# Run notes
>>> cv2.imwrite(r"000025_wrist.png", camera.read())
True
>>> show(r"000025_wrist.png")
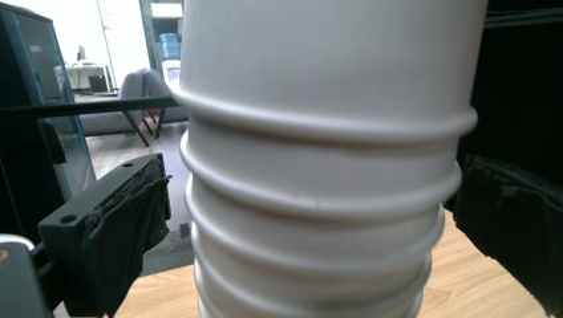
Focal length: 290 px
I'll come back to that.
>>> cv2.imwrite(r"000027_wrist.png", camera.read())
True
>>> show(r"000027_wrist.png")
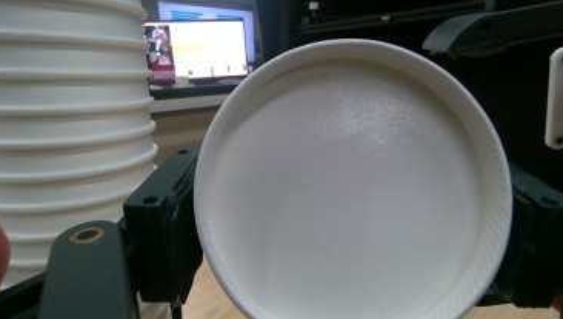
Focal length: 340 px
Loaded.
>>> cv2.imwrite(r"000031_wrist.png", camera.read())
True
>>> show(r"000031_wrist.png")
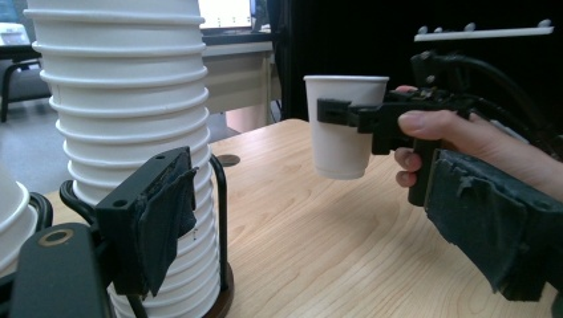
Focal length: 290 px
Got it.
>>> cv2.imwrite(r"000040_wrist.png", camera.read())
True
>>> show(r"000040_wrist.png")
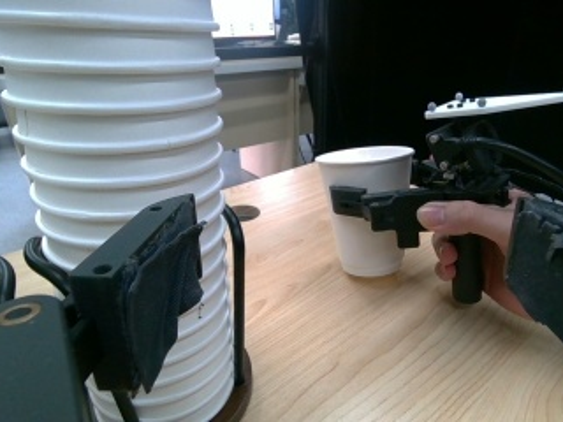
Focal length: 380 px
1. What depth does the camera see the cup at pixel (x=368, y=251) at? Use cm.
Its depth is about 33.9 cm.
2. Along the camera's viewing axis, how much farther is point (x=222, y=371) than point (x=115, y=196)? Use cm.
About 7.6 cm.
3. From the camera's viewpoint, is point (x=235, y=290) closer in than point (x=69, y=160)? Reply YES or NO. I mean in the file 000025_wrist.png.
YES.
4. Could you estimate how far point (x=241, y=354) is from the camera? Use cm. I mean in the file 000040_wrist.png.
Approximately 24.6 cm.
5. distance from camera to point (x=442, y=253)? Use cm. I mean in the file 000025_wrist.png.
Close to 44.8 cm.
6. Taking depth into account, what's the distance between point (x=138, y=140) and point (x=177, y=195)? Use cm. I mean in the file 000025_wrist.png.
Approximately 161.5 cm.
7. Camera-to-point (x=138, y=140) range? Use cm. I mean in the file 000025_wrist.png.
332.0 cm or so.
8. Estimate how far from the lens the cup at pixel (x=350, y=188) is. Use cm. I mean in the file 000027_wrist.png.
Approximately 8.3 cm.
